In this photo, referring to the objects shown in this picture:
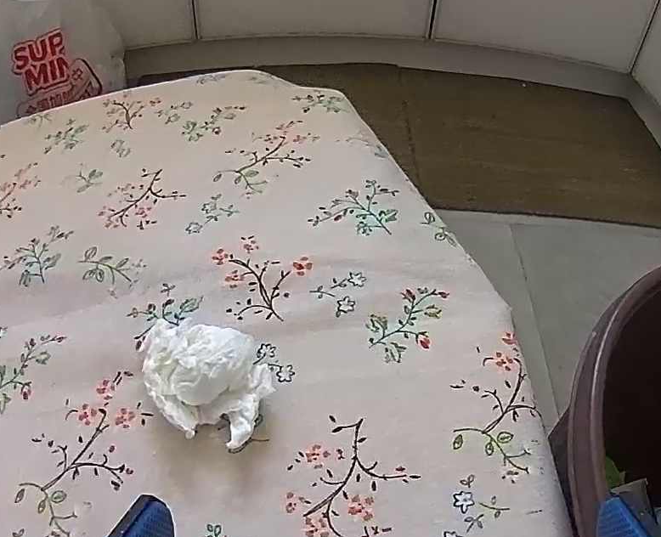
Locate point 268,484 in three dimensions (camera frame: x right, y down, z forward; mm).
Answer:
(-27, 89, 205)

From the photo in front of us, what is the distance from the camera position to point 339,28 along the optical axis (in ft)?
2.85

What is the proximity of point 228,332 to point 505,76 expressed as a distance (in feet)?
2.98

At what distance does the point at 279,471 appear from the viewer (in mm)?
209

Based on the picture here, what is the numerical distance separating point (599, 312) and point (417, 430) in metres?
0.48

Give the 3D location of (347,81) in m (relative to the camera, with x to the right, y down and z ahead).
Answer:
(0.024, -0.343, 0.920)

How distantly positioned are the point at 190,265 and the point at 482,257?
1.485 feet

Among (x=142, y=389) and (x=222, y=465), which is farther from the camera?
(x=142, y=389)

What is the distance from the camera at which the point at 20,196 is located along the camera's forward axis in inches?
13.11

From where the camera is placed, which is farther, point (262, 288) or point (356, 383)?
point (262, 288)

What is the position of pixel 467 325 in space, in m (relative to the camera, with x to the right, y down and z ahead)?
(0.070, 0.028, 0.261)

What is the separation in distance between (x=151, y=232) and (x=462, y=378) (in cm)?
19.6

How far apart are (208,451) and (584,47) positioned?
97.3 centimetres

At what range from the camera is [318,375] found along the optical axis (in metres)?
0.24

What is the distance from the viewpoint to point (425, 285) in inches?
10.91

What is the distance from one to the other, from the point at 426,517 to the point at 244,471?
0.08m

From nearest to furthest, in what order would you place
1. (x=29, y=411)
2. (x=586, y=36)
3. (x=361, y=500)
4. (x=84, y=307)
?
(x=361, y=500) < (x=29, y=411) < (x=84, y=307) < (x=586, y=36)

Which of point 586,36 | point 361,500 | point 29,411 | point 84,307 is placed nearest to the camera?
point 361,500

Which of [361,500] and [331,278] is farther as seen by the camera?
[331,278]

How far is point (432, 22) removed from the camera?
851 mm

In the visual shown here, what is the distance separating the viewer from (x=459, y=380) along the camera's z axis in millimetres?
238

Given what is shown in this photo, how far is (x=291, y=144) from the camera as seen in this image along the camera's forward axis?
0.36 m

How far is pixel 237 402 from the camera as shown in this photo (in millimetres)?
214
